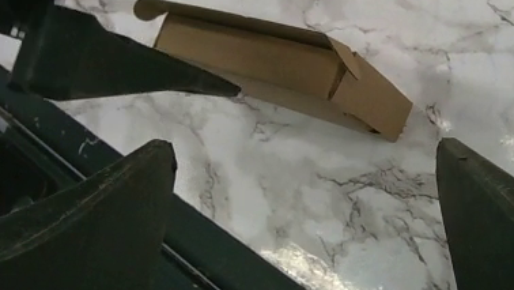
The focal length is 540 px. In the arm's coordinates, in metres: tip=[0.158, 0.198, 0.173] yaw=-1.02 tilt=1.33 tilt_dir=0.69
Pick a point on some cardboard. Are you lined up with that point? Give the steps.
Cardboard: pixel (291, 67)
Where the gripper would land if lowered straight down: (457, 231)
Offset right in the image ≈ -0.050 m
Offset up in the image ≈ 0.069 m
Image right, in the arm's axes = (cos(yaw), sin(yaw)) = (cos(-1.02), sin(-1.02)) = (0.523, -0.852)
Image up, in the arm's axes = (-sin(yaw), cos(yaw)) = (0.852, 0.523)
Move = offset right × image right + offset up × image up = -0.050 × (0.523, -0.852) + 0.069 × (0.852, 0.523) = (0.033, 0.079) m
Target = tip + move = (0.158, 0.198) + (0.033, 0.079) = (0.191, 0.277) m
Length of the move = √(0.033² + 0.079²) = 0.086 m
Lined up (within 0.02 m)? 0.086 ≥ 0.02, so no
